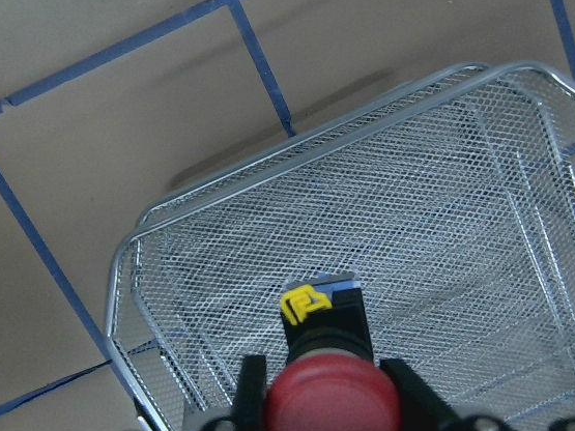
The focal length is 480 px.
The camera sees the point at (47, 33) at a depth of 0.368 meters.
The segment joining the point at (234, 287) and the point at (152, 52) has a length of 0.200 meters.
The point at (318, 260) sits 0.401 meters from the camera.
The estimated distance from the point at (318, 260) to the point at (462, 160) is 0.143 meters.
From the lens, the point at (567, 9) is about 0.387 meters away.
The distance between the lens and the point at (462, 160) is 0.389 meters.
